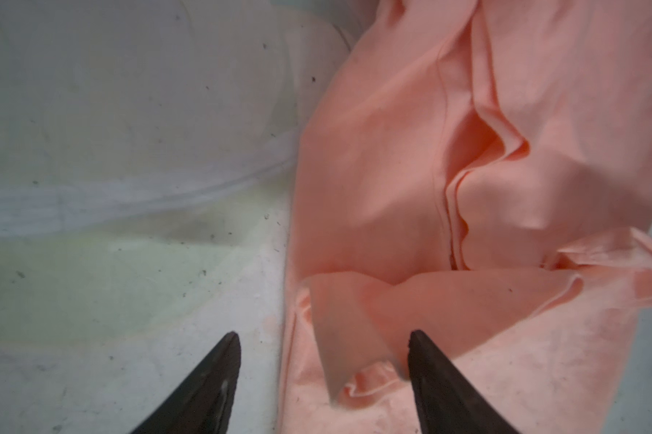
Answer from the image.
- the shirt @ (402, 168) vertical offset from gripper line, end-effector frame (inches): up by 1.9
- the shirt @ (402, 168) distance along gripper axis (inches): 2.5
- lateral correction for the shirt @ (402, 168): right
